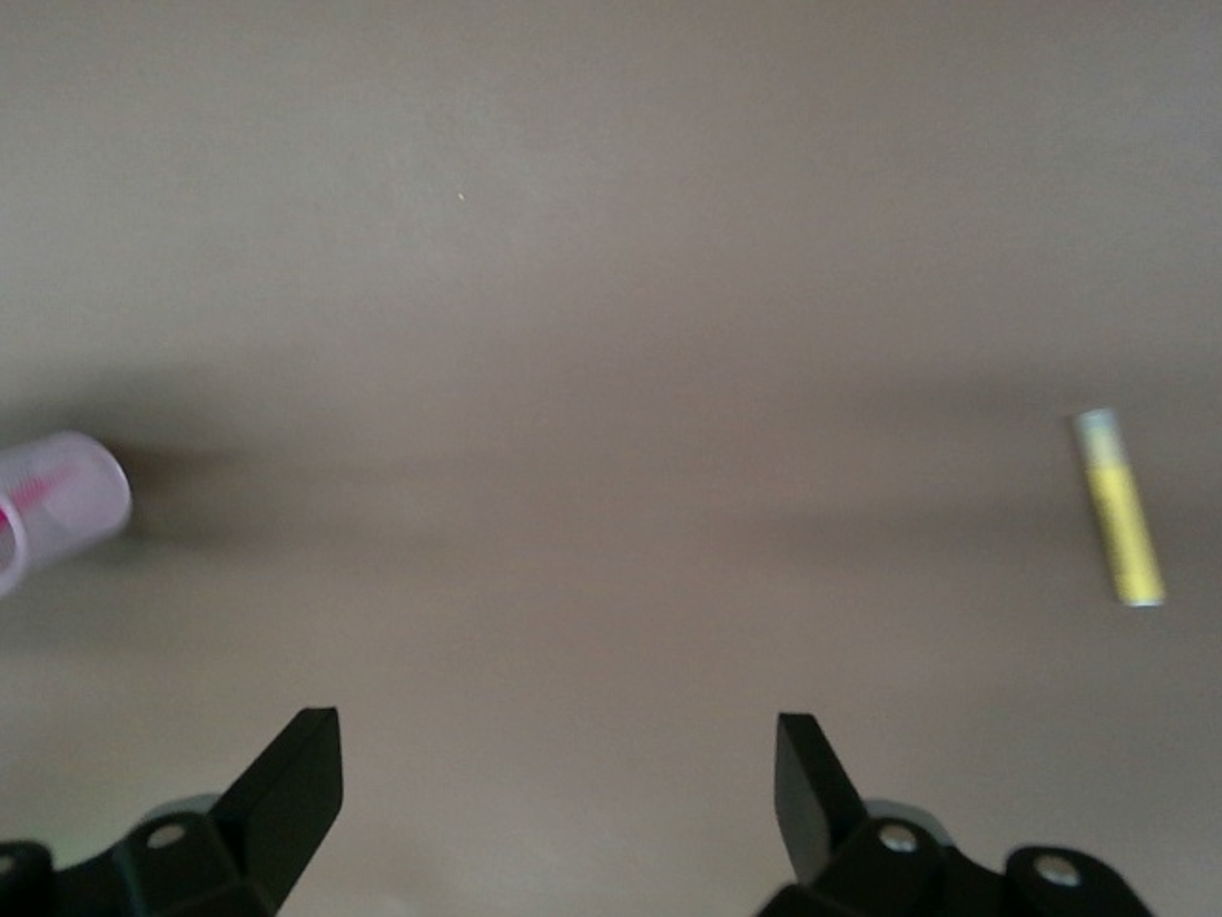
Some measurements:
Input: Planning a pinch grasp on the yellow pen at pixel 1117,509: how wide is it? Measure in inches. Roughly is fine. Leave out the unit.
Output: 1
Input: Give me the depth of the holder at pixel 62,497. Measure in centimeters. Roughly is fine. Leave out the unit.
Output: 50
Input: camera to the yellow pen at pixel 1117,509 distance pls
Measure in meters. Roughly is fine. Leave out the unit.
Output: 0.45
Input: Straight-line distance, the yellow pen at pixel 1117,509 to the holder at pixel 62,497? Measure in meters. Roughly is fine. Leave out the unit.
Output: 0.69
